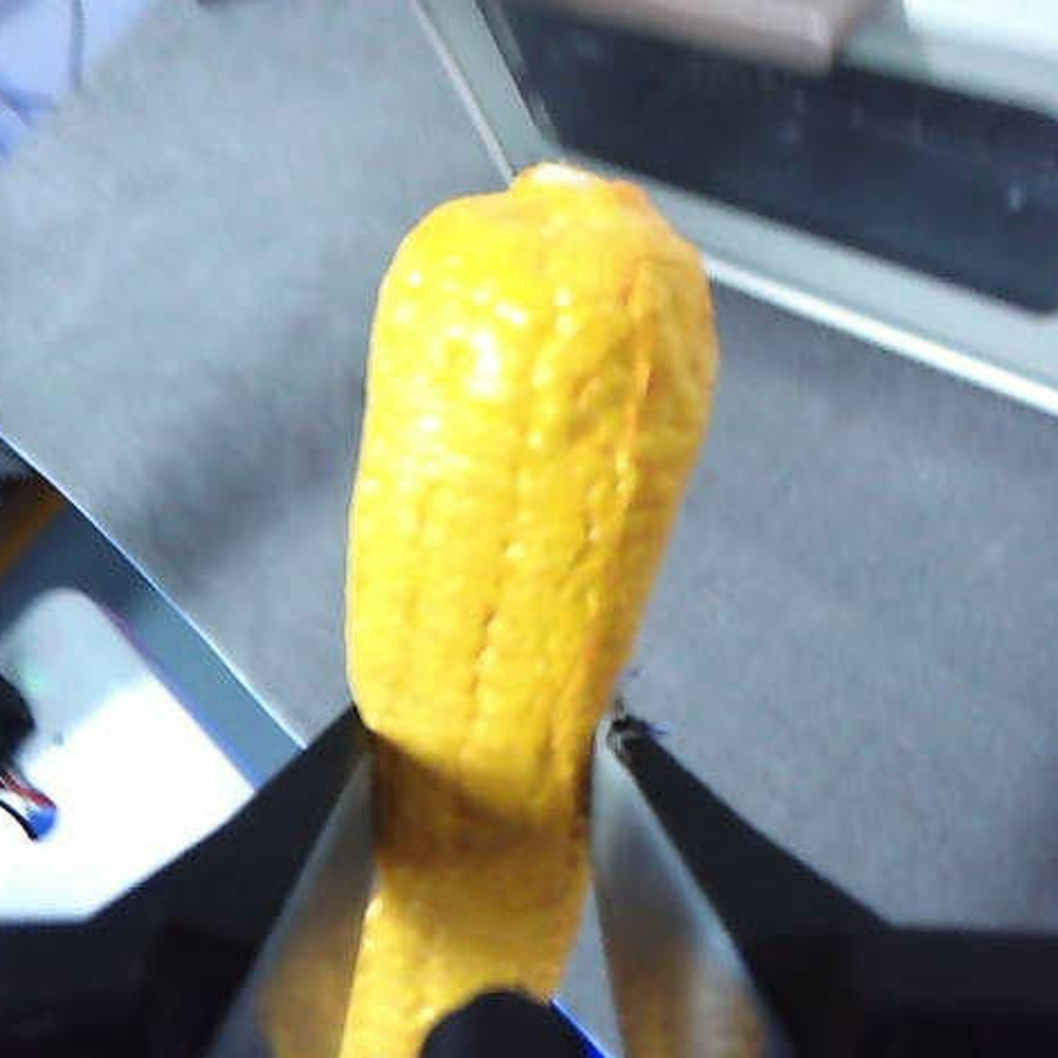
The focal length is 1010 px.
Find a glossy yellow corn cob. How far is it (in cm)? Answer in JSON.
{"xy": [526, 495], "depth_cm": 10.5}
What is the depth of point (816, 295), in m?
0.40
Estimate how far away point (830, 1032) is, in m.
0.07
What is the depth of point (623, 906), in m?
0.11
